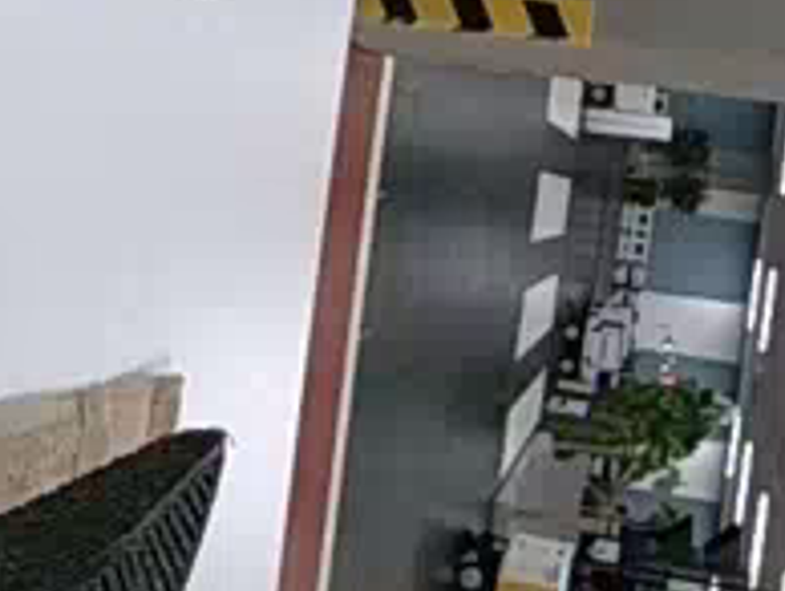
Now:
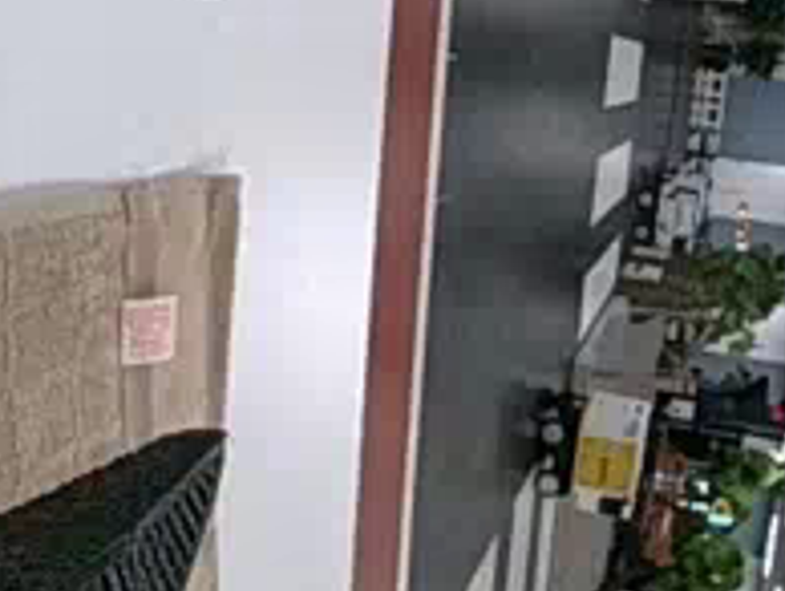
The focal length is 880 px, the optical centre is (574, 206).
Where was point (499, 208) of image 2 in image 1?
[423, 343]
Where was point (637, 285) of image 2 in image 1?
[561, 420]
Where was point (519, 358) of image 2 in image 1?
[439, 497]
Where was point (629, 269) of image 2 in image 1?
[553, 403]
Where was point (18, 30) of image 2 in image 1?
[3, 265]
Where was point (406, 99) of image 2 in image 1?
[334, 235]
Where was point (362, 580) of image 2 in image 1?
out of view
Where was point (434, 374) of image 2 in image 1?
[349, 517]
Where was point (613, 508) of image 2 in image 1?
out of view
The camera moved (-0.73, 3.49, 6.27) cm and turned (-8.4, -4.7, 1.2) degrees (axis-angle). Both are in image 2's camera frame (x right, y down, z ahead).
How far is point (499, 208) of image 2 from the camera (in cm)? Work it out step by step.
In image 1: (423, 343)
Lens distortion: small
Without the rotation = (423, 343) rotated by (8.4, 4.7, -1.2) degrees = (499, 214)
Disparity in y = 214 - 208 = 6 px, too small to triangulate
Depth by eye ~ 412.4 cm
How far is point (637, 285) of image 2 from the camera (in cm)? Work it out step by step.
In image 1: (561, 420)
Lens distortion: small
Without the rotation = (561, 420) rotated by (8.4, 4.7, -1.2) degrees = (636, 287)
Disparity in y = 287 - 285 = 2 px, too small to triangulate
Depth by eye ~ 907.8 cm
